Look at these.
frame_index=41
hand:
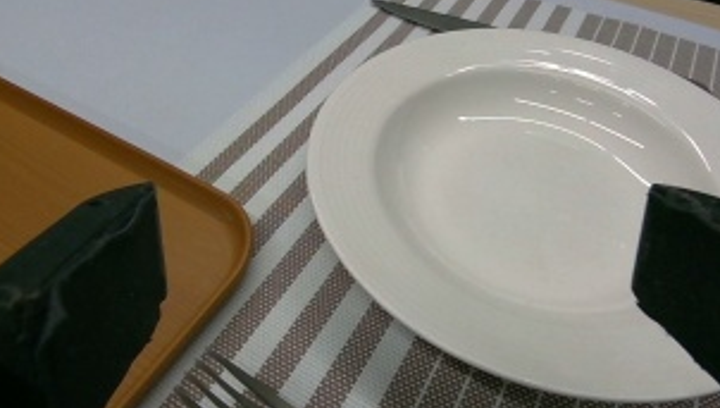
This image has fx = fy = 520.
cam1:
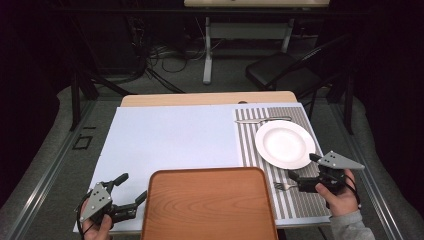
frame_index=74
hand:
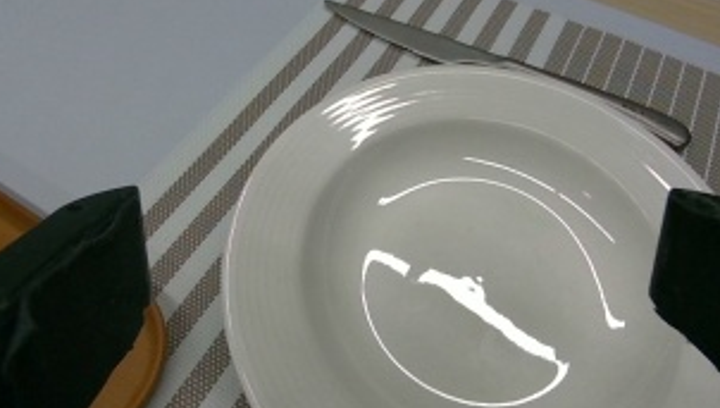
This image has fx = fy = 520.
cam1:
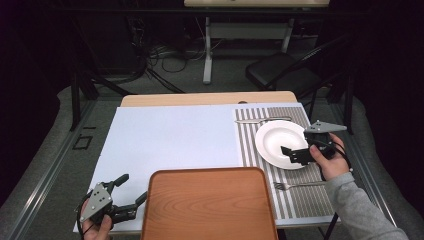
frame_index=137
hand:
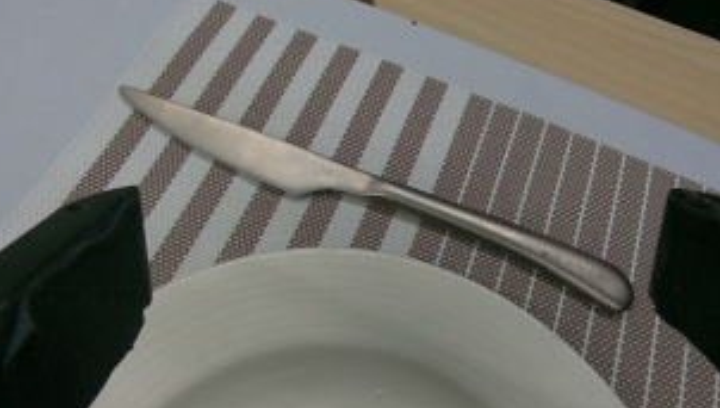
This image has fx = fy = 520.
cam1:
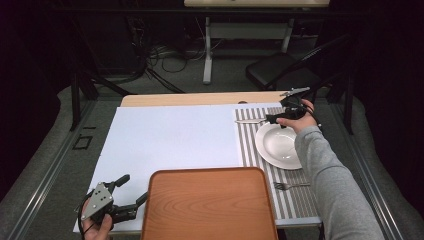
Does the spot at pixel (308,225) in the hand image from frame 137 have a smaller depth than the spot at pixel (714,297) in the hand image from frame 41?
no
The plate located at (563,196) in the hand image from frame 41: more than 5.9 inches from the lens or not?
yes
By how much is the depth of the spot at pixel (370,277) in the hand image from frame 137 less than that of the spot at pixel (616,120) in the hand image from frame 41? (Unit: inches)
3.8 inches
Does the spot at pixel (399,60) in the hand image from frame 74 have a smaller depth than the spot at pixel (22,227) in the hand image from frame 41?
no
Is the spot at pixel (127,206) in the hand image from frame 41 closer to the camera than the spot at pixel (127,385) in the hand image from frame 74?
yes
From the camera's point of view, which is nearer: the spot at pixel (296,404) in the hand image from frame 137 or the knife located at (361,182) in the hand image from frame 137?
the spot at pixel (296,404) in the hand image from frame 137
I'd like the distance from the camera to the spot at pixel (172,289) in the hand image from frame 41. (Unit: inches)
about 8.5 inches
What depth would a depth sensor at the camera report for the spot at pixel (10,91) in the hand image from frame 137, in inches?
about 8.9 inches
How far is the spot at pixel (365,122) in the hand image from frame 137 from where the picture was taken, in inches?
about 9.2 inches
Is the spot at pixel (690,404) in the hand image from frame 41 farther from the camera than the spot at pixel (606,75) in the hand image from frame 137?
no
